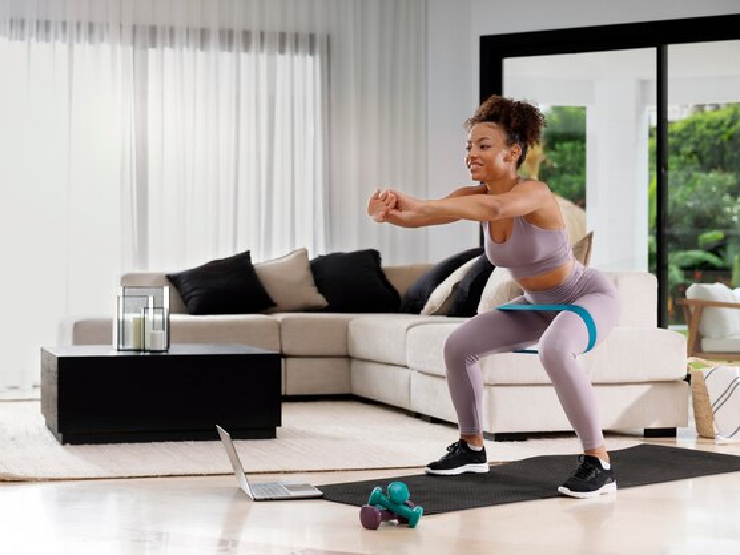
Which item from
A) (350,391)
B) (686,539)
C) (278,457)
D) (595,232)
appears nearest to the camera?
(686,539)

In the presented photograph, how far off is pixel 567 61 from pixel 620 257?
1.31m

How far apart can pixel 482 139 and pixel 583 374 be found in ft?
2.51

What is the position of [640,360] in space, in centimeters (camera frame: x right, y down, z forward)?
(109, 33, 522)

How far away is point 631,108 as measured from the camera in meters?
8.01

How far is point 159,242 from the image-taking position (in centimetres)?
819

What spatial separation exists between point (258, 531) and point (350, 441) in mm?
1803

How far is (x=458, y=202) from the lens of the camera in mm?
3528

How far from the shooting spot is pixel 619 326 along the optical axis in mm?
5394

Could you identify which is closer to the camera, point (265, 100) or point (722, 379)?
point (722, 379)

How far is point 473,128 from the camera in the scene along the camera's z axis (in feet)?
13.0

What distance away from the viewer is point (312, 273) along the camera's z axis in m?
7.60

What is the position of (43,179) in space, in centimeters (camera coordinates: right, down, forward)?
(-201, -61, 797)

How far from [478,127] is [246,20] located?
4.76 m

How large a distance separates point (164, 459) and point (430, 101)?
481cm

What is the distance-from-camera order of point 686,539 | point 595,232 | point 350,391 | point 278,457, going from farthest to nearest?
point 595,232, point 350,391, point 278,457, point 686,539

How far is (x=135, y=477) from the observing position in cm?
408

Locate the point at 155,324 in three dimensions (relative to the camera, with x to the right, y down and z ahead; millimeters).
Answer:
(-862, 187, 5195)

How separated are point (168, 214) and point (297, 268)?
3.77 feet

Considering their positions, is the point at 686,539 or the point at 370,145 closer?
the point at 686,539

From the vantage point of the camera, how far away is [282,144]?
8.46m

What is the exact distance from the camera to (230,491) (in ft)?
12.4
